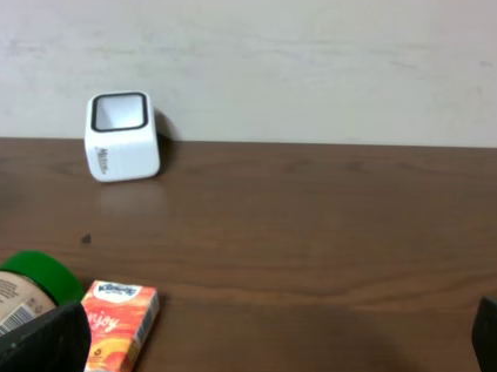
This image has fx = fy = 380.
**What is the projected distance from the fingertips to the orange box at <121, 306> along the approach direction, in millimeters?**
roughly 147 millimeters

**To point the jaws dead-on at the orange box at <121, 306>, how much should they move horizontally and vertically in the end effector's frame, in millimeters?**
115 millimeters to the left, 119 millimeters down

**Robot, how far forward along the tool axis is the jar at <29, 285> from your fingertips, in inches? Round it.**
roughly 5 inches

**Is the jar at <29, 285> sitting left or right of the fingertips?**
left

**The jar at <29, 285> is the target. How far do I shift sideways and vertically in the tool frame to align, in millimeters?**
166 millimeters to the left, 89 millimeters down

